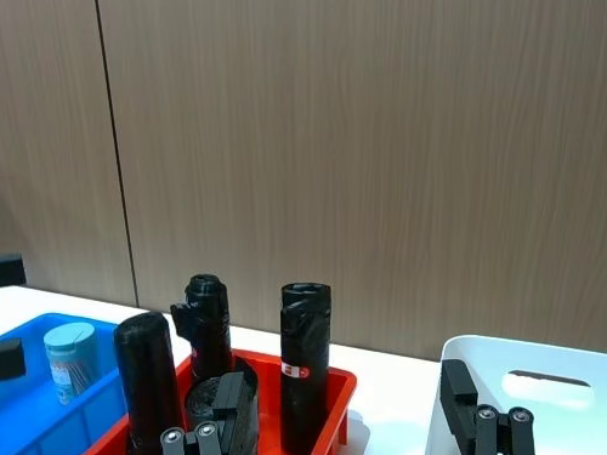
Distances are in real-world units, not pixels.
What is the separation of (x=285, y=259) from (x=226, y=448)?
0.507 meters

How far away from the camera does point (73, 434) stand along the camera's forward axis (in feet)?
1.419

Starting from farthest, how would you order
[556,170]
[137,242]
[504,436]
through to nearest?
[137,242] → [556,170] → [504,436]

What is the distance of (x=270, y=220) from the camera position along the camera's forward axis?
0.636 m

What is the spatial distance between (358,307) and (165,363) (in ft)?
1.007

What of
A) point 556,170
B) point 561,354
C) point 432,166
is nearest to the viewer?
point 561,354

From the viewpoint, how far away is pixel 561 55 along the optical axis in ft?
1.488

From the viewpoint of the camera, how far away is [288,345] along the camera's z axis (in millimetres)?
428

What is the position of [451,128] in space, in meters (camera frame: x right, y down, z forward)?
(0.162, -0.109, 0.516)

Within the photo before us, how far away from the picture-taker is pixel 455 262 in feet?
1.839

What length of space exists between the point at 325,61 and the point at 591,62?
0.901ft

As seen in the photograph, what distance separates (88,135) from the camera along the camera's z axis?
70.2cm

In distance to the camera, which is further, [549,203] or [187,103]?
[187,103]

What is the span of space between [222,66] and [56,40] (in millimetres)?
256

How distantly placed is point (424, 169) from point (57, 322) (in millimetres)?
469

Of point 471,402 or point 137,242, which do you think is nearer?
point 471,402

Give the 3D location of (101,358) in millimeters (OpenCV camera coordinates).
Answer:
(-226, 147, 547)

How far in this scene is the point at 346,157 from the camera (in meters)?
0.572

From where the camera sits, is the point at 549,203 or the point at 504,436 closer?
the point at 504,436

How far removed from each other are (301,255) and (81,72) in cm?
39.4

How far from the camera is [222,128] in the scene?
622mm

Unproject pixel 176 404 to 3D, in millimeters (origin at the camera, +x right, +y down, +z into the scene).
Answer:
(-104, 146, 398)

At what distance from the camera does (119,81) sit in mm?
659
